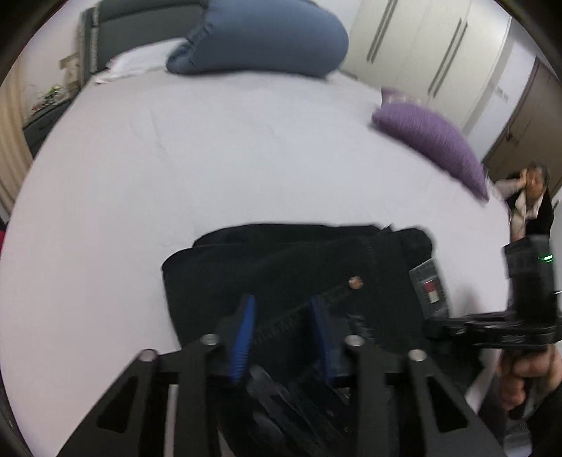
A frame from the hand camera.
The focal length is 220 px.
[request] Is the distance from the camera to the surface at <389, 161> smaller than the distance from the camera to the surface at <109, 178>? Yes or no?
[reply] no
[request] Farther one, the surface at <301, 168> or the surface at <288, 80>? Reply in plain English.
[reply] It would be the surface at <288, 80>.
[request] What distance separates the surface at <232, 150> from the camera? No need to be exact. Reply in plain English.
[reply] I'd say 31 centimetres.
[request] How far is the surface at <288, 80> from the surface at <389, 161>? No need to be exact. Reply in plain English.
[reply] Looks like 51 centimetres.
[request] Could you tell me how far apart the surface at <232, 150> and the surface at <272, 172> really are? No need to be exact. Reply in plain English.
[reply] I'd say 8 centimetres.
